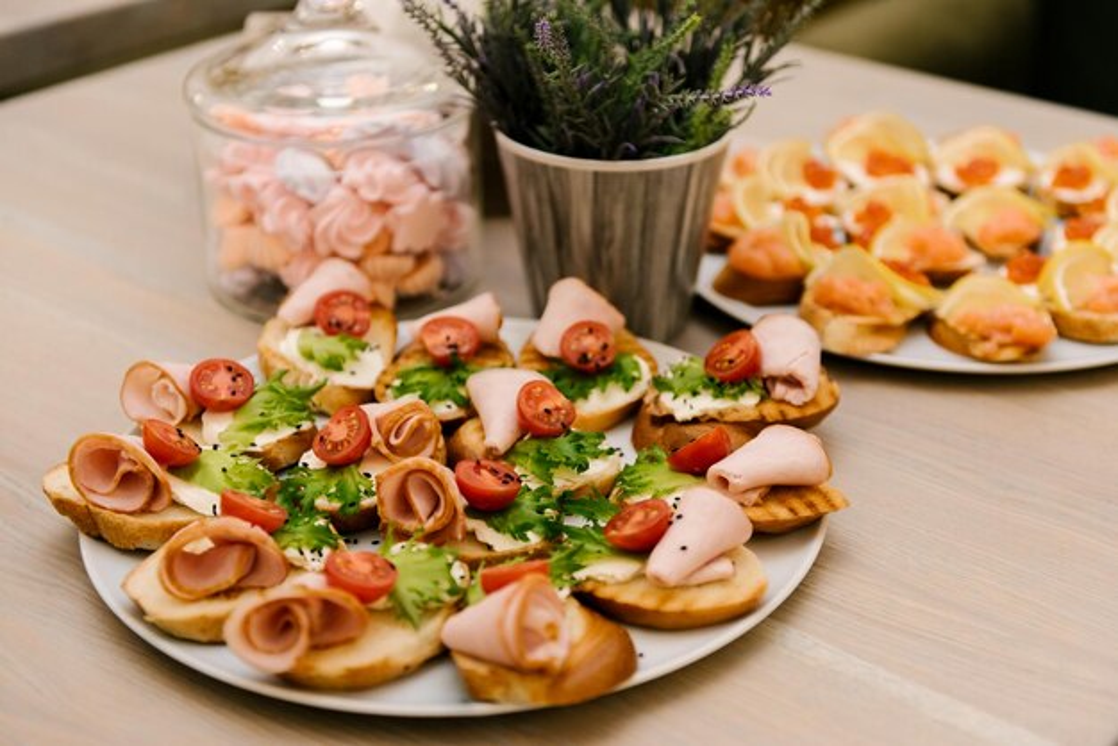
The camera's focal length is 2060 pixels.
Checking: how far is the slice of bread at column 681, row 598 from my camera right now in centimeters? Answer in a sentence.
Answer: The slice of bread at column 681, row 598 sits about 79.5 cm away.
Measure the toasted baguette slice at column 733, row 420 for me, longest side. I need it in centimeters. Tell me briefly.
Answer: around 9.2 cm
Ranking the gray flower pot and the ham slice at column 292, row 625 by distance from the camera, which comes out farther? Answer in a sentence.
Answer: The farther one is the gray flower pot.
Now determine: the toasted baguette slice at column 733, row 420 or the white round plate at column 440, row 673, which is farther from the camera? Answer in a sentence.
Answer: The toasted baguette slice is farther.
